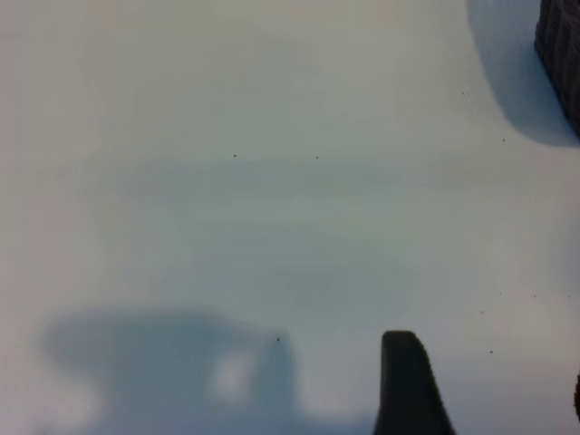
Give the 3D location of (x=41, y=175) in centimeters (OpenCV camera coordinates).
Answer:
(-16.9, -2.0, 31.4)

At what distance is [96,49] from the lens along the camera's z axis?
1.223 feet

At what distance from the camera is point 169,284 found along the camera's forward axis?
0.278 m

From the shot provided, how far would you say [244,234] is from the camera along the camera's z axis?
0.295 metres

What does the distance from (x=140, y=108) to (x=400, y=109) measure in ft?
0.628

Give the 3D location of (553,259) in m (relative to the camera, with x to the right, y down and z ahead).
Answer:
(0.159, 0.033, 0.291)

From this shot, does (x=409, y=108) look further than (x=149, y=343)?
Yes

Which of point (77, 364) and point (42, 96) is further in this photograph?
point (42, 96)

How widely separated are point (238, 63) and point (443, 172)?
177 millimetres

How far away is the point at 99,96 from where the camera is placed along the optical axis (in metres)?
0.349

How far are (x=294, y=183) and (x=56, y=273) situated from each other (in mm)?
156

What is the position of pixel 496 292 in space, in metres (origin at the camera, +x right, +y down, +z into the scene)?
(0.119, 0.052, 0.280)

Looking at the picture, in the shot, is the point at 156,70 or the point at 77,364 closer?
the point at 77,364

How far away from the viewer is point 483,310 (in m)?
0.274

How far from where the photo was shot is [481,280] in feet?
0.928

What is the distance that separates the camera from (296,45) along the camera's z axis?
38.0cm

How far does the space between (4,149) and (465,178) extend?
1.035ft

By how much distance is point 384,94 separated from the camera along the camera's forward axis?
355 mm

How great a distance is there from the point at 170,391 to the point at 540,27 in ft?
1.219

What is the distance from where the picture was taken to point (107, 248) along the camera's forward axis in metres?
0.288

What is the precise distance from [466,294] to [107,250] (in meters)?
0.218
